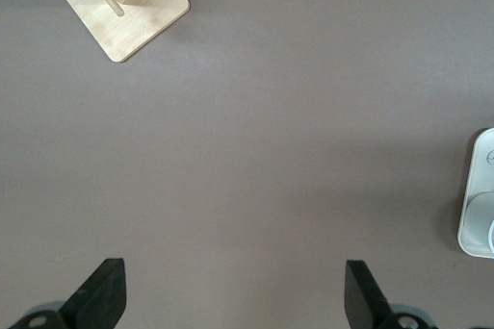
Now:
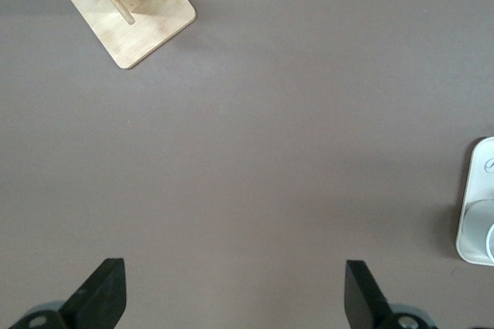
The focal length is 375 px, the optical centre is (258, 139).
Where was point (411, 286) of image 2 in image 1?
[412, 279]
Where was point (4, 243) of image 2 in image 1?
out of view
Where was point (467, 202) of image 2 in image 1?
[469, 194]
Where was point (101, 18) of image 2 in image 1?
[92, 10]
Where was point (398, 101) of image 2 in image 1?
[398, 92]
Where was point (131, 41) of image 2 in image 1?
[123, 34]
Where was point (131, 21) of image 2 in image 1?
[120, 13]
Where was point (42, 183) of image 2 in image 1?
[36, 180]
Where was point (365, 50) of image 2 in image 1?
[364, 40]
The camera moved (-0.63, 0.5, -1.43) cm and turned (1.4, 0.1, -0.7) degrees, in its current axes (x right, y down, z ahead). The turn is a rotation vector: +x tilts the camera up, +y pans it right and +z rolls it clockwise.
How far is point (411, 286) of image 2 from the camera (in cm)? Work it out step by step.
Same point in image 1: (412, 279)
Lens distortion: small
With the camera's turn undone = (412, 279) rotated by (-1.4, -0.1, 0.7) degrees = (411, 291)
Shift in y = 291 - 286 = 5 px, too small to triangulate
Estimated depth ≈ 65.6 cm
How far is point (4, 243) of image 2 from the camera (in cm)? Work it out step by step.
Same point in image 1: out of view, so can't triangulate
Estimated depth ≈ 68.2 cm
